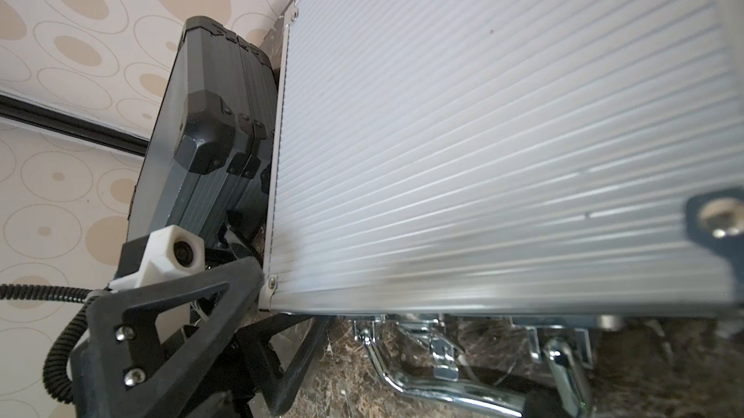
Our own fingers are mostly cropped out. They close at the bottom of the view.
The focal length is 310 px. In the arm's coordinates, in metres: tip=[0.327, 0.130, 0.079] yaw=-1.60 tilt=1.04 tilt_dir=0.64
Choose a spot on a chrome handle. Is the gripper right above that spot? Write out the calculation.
Chrome handle: at (438, 394)
Going straight down, the gripper lands at: (484, 384)
Error right in the picture ≈ -0.023 m
Error up in the picture ≈ -0.007 m
Picture right, in the arm's axes = (cos(yaw), sin(yaw)) = (cos(-1.60), sin(-1.60)) = (-0.029, -1.000)
Picture up, in the arm's axes = (-sin(yaw), cos(yaw)) = (1.000, -0.029)
Move = error right × picture right + error up × picture up = -0.023 × (-0.029, -1.000) + (-0.007) × (1.000, -0.029) = (-0.006, 0.023) m
Goal = tip + move = (0.327, 0.130) + (-0.006, 0.023) = (0.321, 0.153) m
Length of the move = √((-0.006)² + 0.023²) = 0.024 m
Lined up (within 0.02 m)? 0.024 ≥ 0.02, so no
